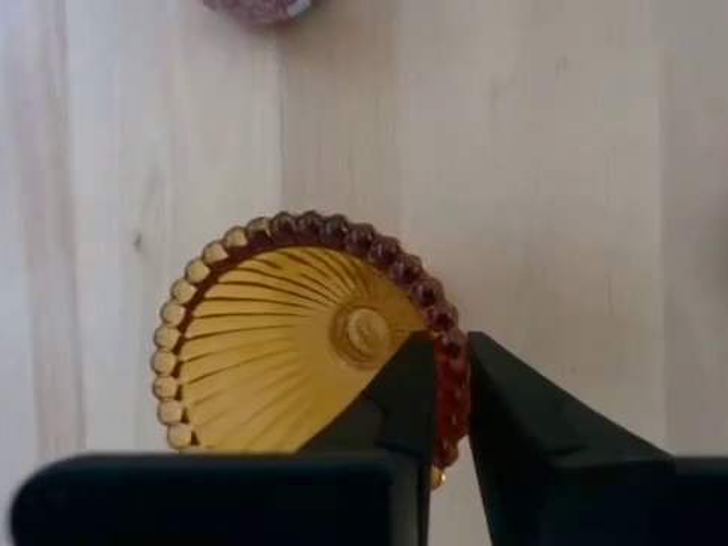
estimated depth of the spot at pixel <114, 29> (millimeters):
211
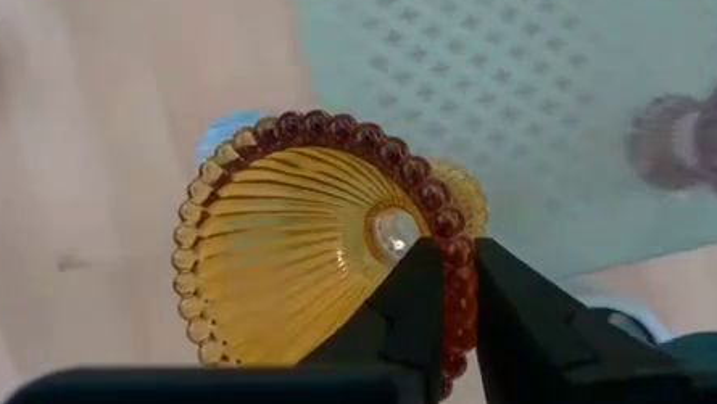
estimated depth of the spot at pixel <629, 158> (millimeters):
209
